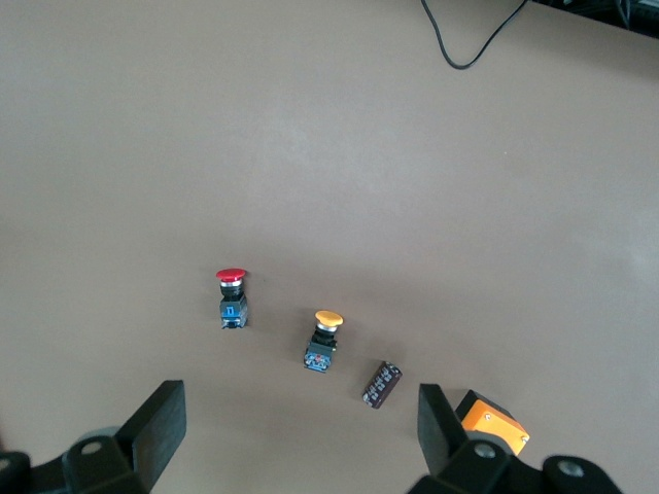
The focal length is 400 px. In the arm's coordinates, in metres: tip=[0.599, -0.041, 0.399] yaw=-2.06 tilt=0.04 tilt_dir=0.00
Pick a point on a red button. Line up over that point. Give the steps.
Red button: at (230, 275)
Spot straight below the gripper: (326, 266)
Gap right in the picture ≈ -0.129 m
Gap up in the picture ≈ -0.005 m
Picture right, in the arm's axes = (cos(yaw), sin(yaw)) = (cos(-2.06), sin(-2.06)) = (-0.470, -0.883)
Picture up, in the arm's axes = (-sin(yaw), cos(yaw)) = (0.883, -0.470)
Move = gap right * picture right + gap up * picture up = -0.129 * (-0.470, -0.883) + (-0.005) * (0.883, -0.470) = (0.056, 0.116) m
New position = tip + move = (0.599, -0.041) + (0.056, 0.116) = (0.655, 0.075) m
Distance to move = sqrt(0.056^2 + 0.116^2) = 0.129 m
Lined up already (within 0.02 m)? 0.129 >= 0.02, so no
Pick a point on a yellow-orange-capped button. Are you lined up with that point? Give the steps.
Yellow-orange-capped button: at (331, 319)
Spot straight below the gripper: (326, 266)
Gap right in the picture ≈ 0.006 m
Gap up in the picture ≈ -0.068 m
Picture right, in the arm's axes = (cos(yaw), sin(yaw)) = (cos(-2.06), sin(-2.06)) = (-0.470, -0.883)
Picture up, in the arm's axes = (-sin(yaw), cos(yaw)) = (0.883, -0.470)
Move = gap right * picture right + gap up * picture up = 0.006 * (-0.470, -0.883) + (-0.068) * (0.883, -0.470) = (-0.063, 0.027) m
New position = tip + move = (0.599, -0.041) + (-0.063, 0.027) = (0.536, -0.014) m
Distance to move = sqrt((-0.063)^2 + 0.027^2) = 0.069 m
Lined up (within 0.02 m)? 0.069 >= 0.02, so no
